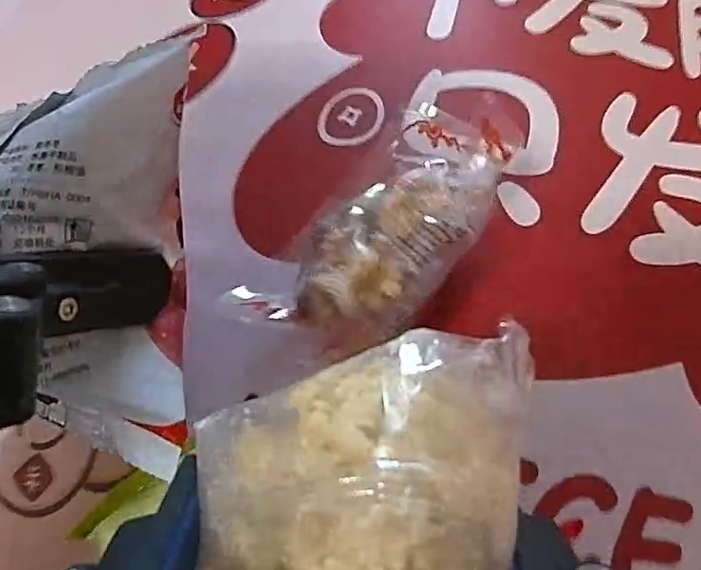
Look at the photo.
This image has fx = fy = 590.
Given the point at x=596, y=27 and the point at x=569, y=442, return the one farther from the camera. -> the point at x=596, y=27
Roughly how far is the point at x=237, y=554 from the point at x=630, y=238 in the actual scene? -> Straight line: 5.8 in.
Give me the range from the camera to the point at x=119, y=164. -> About 4.5 in.
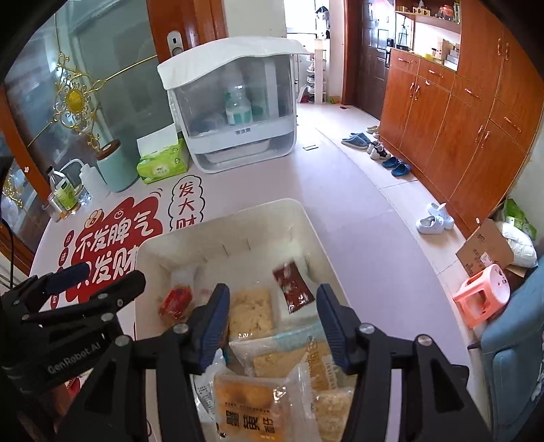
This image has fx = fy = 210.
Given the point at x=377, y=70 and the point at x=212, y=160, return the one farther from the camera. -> the point at x=377, y=70
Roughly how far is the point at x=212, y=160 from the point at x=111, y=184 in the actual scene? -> Straight line: 13.1 in.
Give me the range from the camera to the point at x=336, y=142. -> About 71.3 in.
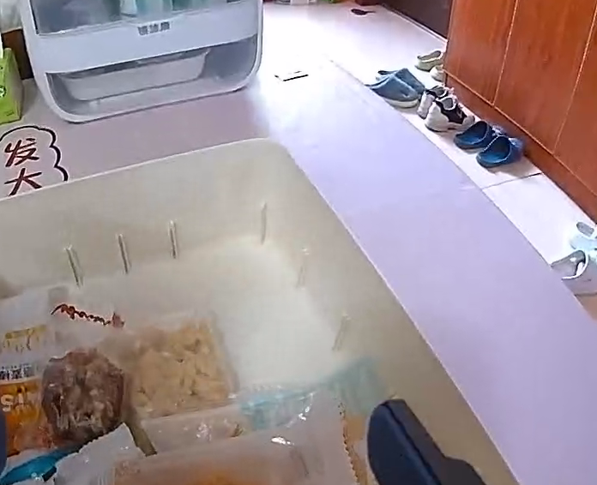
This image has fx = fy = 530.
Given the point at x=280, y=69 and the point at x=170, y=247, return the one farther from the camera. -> the point at x=280, y=69
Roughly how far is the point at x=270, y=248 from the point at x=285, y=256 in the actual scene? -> Straight line: 0.6 in.
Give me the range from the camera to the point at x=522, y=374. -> About 13.4 in.
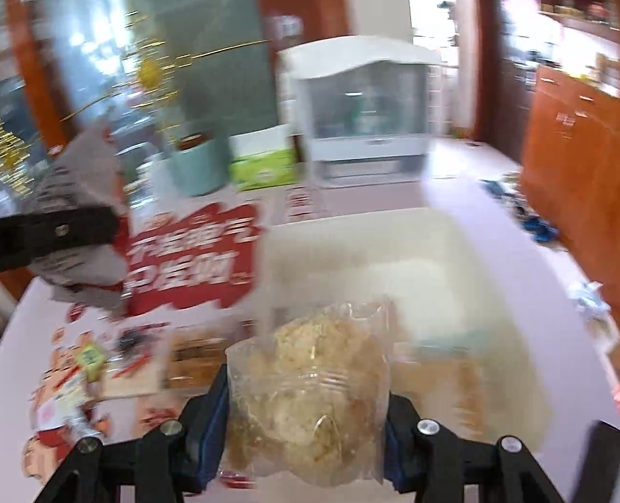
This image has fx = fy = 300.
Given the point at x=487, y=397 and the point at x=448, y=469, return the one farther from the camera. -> the point at x=487, y=397
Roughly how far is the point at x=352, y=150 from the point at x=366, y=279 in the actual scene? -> Straight line: 10.1 in.
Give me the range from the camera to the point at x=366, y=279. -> About 15.4 in.
